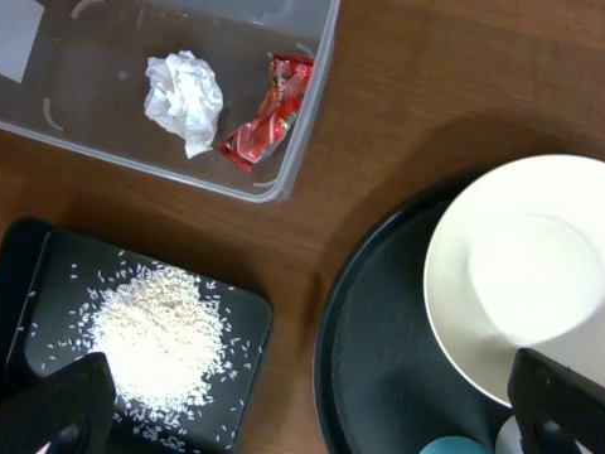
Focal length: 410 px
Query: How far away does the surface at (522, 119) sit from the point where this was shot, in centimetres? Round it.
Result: 37 cm.
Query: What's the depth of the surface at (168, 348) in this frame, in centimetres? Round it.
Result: 40 cm.
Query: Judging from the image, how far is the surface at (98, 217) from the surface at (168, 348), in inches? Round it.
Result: 6 in.
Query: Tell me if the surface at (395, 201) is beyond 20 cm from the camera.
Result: Yep.
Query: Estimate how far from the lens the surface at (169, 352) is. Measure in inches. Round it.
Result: 16 in.
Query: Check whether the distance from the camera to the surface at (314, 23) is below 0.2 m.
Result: Nope.
